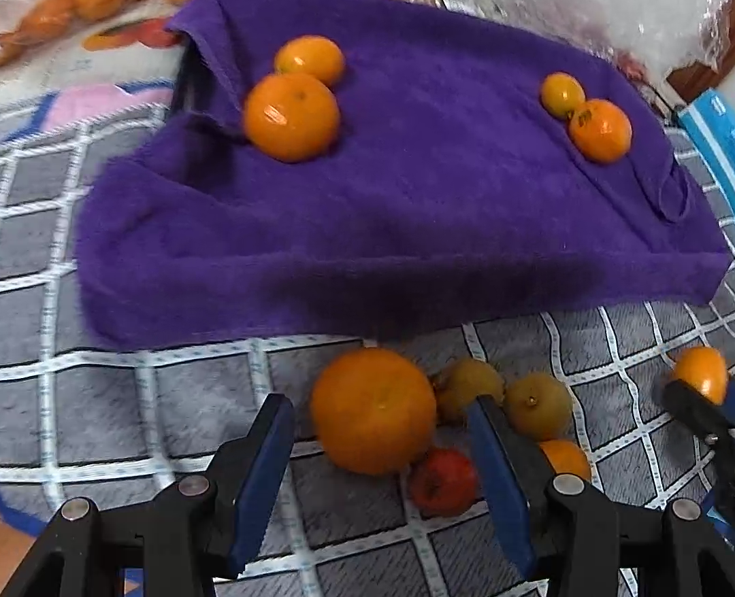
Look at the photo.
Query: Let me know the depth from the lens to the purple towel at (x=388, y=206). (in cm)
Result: 18.1 cm.
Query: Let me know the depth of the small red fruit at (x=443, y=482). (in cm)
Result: 12.2 cm.
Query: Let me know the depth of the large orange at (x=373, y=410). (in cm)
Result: 11.8 cm.
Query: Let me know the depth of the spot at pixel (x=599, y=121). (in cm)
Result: 21.7 cm.
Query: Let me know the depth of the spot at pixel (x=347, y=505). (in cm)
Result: 12.7 cm.
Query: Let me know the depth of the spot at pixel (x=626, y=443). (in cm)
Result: 16.2 cm.
